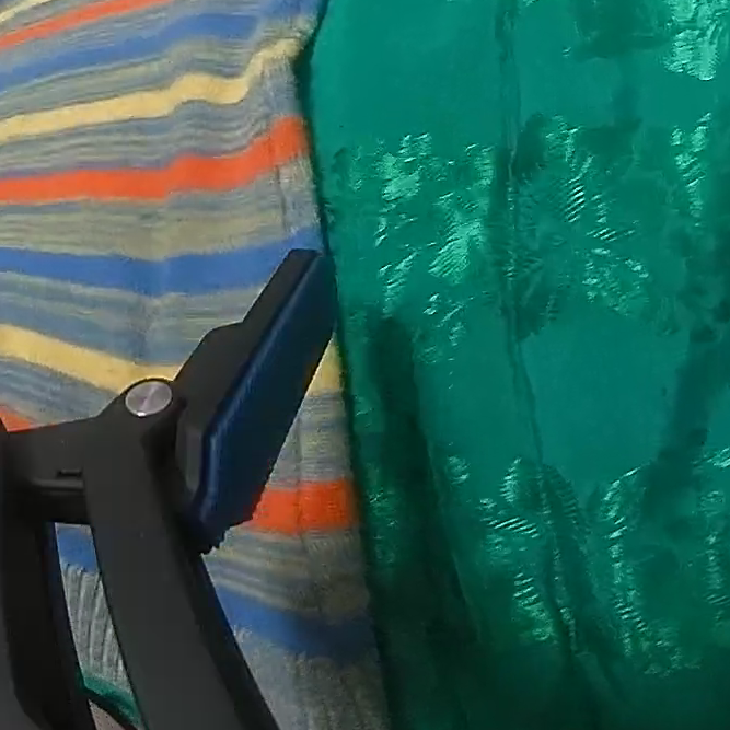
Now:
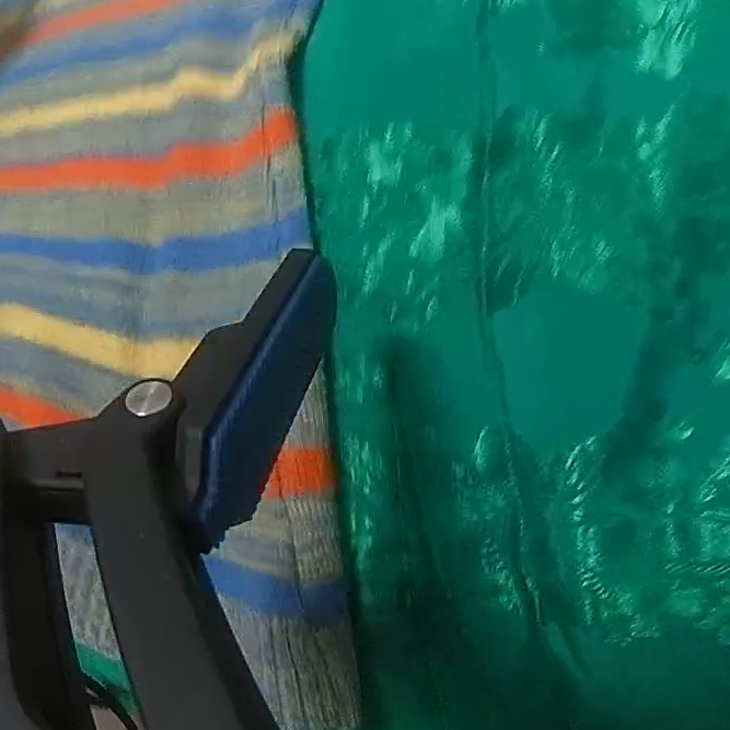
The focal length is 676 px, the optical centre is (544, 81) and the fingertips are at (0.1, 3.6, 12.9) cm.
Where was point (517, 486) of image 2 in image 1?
[551, 518]
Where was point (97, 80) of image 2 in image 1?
[95, 82]
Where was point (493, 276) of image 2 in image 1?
[521, 298]
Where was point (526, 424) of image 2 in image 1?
[561, 455]
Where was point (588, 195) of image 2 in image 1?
[622, 210]
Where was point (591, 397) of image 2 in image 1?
[631, 428]
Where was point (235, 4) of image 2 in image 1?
[237, 2]
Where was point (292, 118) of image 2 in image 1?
[301, 127]
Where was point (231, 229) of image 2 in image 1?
[239, 243]
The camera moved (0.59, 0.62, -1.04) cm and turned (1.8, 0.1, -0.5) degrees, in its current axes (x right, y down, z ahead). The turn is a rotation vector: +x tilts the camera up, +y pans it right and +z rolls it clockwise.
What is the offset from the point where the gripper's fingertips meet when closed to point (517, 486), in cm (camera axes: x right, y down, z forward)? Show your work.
In image 1: (551, 518)
Lens distortion: too large to triangulate
Estimated depth ≈ 11.5 cm
Right of the camera ≈ -0.5 cm
Down from the camera ≈ 7.9 cm
Offset = (right, down, depth) - fingertips = (-0.5, 7.9, 11.5) - (0.1, 3.6, 12.9) = (-0.6, 4.3, -1.4) cm
Would closing now pinch that exact spot? no
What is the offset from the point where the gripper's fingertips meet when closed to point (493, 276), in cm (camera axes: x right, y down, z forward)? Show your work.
In image 1: (521, 298)
Lens distortion: small
With the camera's turn undone = (521, 298) rotated by (-1.8, -0.1, 0.5) degrees = (518, 321)
Disparity in y = 321 - 276 = 45 px
Pixels from centre = 321 - 81 = 240 px
Depth = (focal length · move down - pixels from centre · move ahead) / disparity = (676 · 0.62 - 240 · (-1.04)) / 45 = (419.12 - (-249.6)) / 45 = 668.72 / 45 = 14.9 cm
Right of the camera = (x - centre x) · depth / focal length = (493 - 544) · 14.9 / 676 = -1.1 cm
Down from the camera = (y - centre y) · depth / focal length = (276 - 81) · 14.9 / 676 = 4.3 cm
Offset = (right, down, depth) - fingertips = (-1.1, 4.3, 14.9) - (0.1, 3.6, 12.9) = (-1.2, 0.7, 2.0) cm
Would closing now pinch that exact spot? no
